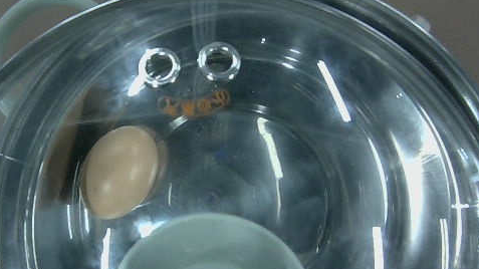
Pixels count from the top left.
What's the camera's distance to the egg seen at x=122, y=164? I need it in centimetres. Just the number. 26.0
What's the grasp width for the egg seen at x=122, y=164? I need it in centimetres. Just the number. 4.1
